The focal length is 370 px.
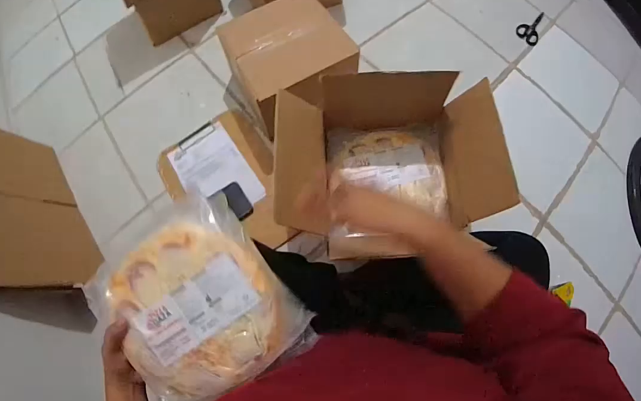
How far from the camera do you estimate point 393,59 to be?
0.87m

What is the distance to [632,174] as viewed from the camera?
2.308ft

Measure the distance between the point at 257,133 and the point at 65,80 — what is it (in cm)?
63.9

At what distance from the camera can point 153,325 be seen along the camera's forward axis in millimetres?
381

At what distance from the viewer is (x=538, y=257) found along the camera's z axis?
1.732 ft

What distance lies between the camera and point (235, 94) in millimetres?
828

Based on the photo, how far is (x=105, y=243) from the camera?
71.0 centimetres

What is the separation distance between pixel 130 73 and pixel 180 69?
6.00 inches

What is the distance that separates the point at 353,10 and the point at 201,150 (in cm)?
53.6

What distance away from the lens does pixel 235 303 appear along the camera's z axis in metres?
0.40

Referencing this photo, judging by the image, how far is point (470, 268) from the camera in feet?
1.04

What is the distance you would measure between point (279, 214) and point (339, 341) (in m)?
0.18

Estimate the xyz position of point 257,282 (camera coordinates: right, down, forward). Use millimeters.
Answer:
(-71, 94, 406)

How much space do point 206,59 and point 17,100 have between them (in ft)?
2.15

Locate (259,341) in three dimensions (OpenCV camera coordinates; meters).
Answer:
(-0.068, 0.160, 0.391)

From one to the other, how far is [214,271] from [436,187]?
412 mm

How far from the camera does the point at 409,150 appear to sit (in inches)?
25.54

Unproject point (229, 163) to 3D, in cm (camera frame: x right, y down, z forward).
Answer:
(-19.4, -7.7, 76.6)
